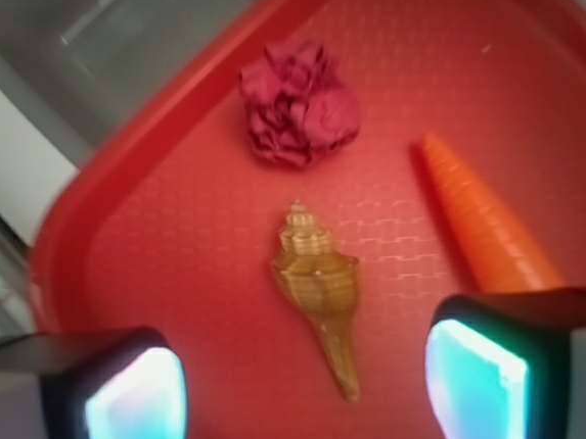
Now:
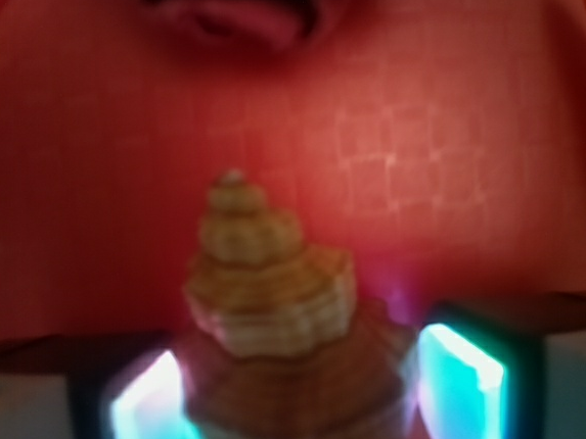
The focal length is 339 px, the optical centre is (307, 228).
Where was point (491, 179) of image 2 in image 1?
[382, 212]
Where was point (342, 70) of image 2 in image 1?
[324, 171]
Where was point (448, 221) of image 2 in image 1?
[364, 228]
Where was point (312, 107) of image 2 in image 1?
[313, 184]
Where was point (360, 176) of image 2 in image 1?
[330, 209]
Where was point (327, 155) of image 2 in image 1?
[318, 201]
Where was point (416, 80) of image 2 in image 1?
[352, 175]
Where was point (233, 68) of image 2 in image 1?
[285, 169]
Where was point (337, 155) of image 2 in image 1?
[321, 201]
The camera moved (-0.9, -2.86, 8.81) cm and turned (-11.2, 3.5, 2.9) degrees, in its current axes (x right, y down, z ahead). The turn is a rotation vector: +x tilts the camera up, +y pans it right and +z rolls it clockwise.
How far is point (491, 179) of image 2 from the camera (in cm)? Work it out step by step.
Match in image 1: (382, 212)
Lens distortion: small
Corrected for the turn = (382, 212) rotated by (11.2, -3.5, -2.9) degrees = (360, 141)
Shift in x = 360 - 491 = -131 px
Pixels from centre = 360 - 307 = 53 px
Depth = (focal length * move right - pixels from centre * move ahead) / shift = (339 * (-0.9) - 53 * 8.81) / (-131) = (-305.1 - 466.93) / (-131) = -772.03 / (-131) = 5.9 cm
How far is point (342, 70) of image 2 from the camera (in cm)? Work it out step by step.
Match in image 1: (324, 171)
Lens distortion: small
Corrected for the turn = (324, 171) rotated by (11.2, -3.5, -2.9) degrees = (299, 99)
Shift in x = 299 - 342 = -43 px
Pixels from centre = 299 - 307 = -8 px
Depth = (focal length * move right - pixels from centre * move ahead) / shift = (339 * (-0.9) - (-8) * 8.81) / (-43) = (-305.1 - (-70.48)) / (-43) = -234.62 / (-43) = 5.5 cm
